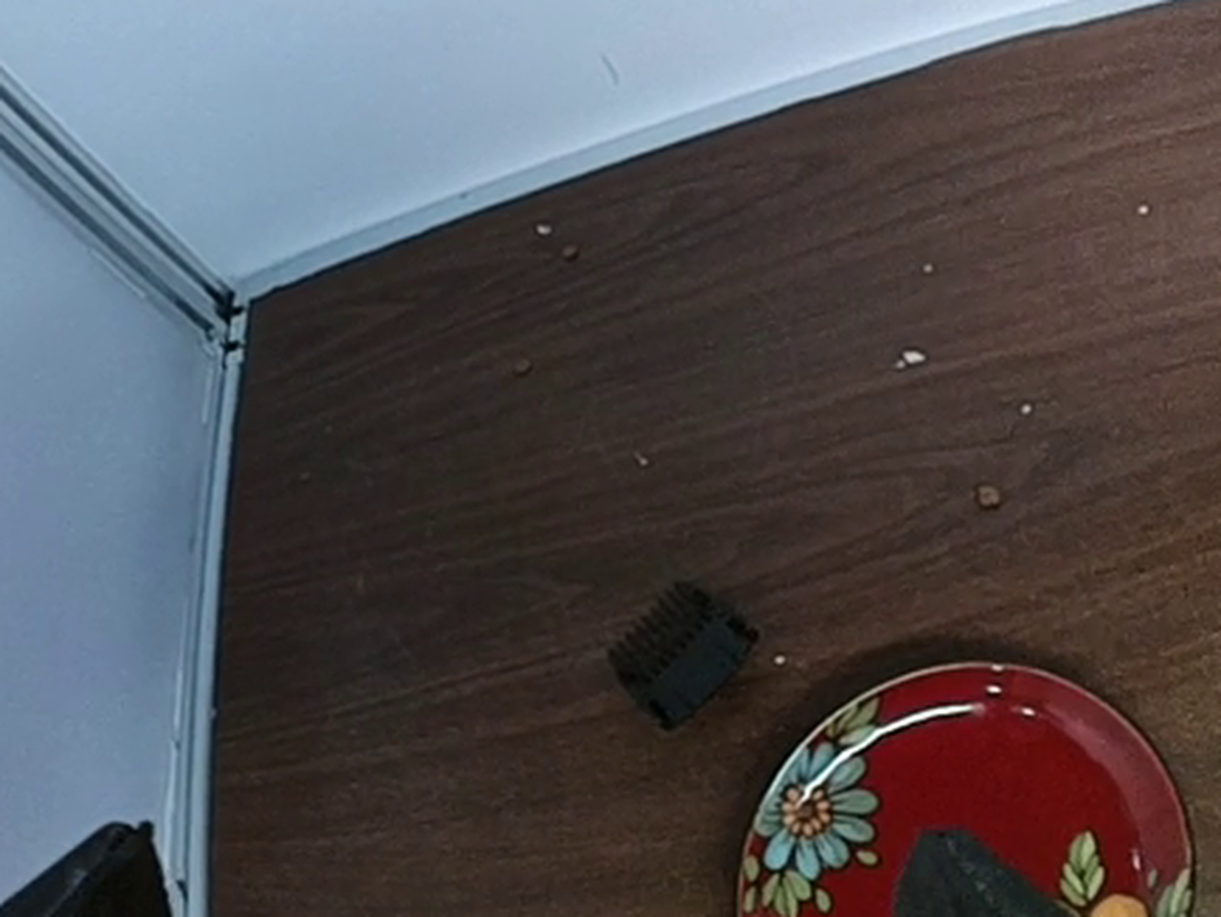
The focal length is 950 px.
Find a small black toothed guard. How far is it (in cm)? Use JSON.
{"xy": [682, 653], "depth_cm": 35.5}
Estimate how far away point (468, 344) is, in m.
0.49
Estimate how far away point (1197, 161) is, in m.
0.37
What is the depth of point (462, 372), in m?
0.48
